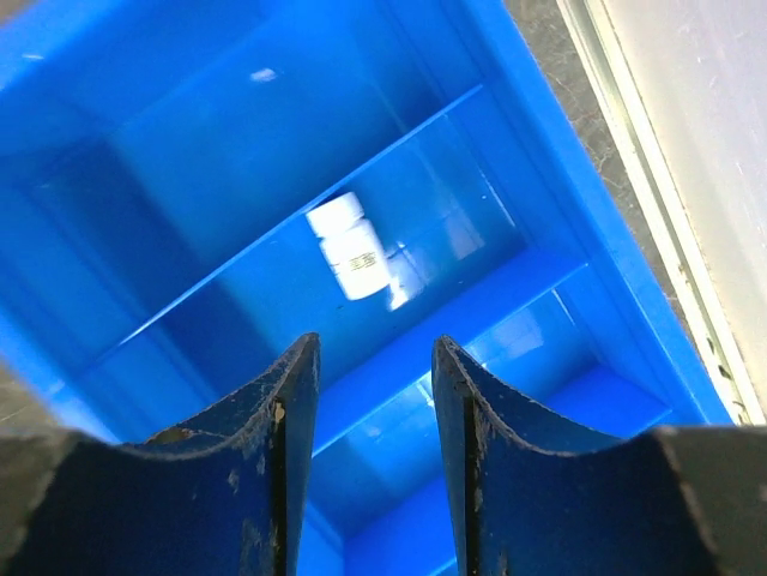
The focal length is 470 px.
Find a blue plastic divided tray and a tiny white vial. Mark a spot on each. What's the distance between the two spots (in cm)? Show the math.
Blue plastic divided tray: at (174, 132), depth ~ 21.8 cm
Tiny white vial: at (350, 245), depth ~ 21.2 cm
Offset in the image plane ~ 9.9 cm
Depth offset = 21.8 - 21.2 = 0.6 cm
Total distance = sqrt(offset in the image plane**2 + depth offset**2) = sqrt(9.9**2 + 0.6**2) = 9.9 cm
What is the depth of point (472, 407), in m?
0.09
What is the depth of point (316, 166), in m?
0.23
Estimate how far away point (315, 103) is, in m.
0.22
